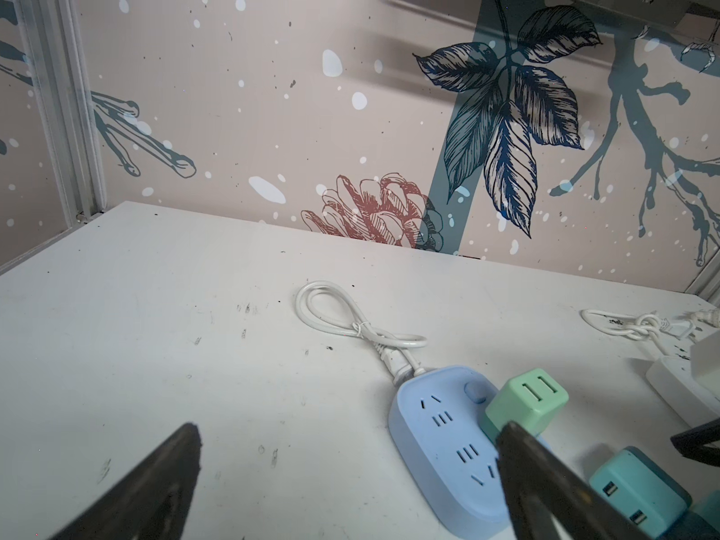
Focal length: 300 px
> How far off is the green plug seen at 530,398 from whoever took this picture, in cm?
19.1 centimetres.
> Side of the green plug seen at 530,398 with respect to the end effector: left or right?
Right.
